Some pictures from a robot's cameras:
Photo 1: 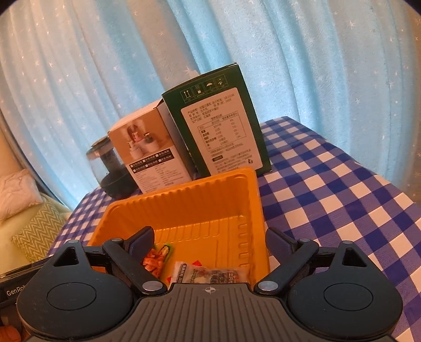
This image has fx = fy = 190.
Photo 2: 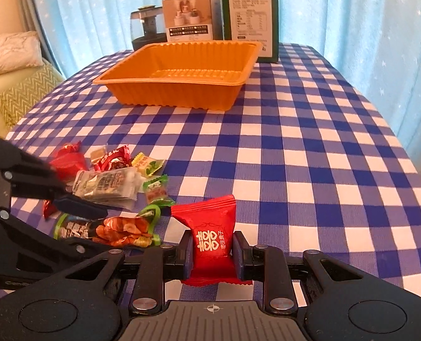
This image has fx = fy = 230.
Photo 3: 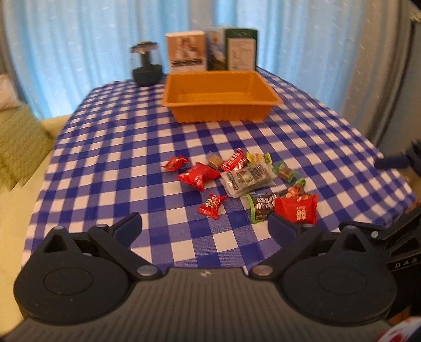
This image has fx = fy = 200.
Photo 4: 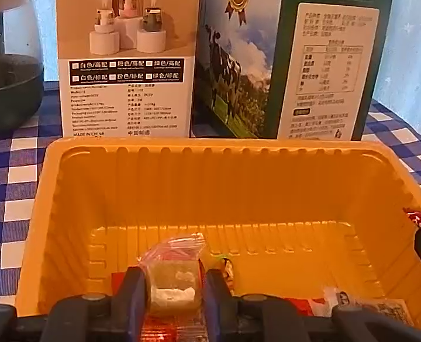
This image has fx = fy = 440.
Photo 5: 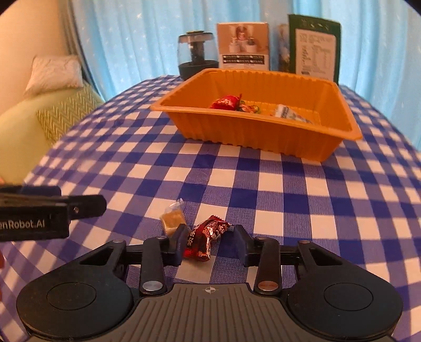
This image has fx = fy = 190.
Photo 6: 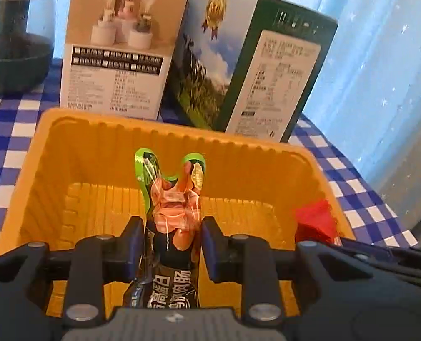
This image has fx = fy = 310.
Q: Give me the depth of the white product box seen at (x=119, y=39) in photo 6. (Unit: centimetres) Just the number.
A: 32
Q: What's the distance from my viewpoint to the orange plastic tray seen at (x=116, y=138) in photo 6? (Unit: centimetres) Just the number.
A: 26
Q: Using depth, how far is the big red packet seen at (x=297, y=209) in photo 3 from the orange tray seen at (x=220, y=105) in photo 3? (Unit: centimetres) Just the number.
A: 27
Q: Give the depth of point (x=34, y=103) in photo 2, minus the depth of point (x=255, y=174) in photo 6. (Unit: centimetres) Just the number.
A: 67
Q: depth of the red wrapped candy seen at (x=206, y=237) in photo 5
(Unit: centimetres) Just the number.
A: 14
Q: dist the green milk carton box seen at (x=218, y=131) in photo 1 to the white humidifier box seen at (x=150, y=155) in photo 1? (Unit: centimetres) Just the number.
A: 18
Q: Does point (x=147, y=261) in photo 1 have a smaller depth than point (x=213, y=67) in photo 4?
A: Yes
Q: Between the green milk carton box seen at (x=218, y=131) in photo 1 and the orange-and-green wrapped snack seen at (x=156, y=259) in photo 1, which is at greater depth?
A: green milk carton box
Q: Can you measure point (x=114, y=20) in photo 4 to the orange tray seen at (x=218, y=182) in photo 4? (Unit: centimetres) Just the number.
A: 18
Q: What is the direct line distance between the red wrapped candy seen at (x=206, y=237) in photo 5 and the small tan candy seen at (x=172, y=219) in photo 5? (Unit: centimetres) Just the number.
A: 5
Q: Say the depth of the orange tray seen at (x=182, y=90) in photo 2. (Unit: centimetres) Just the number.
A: 33
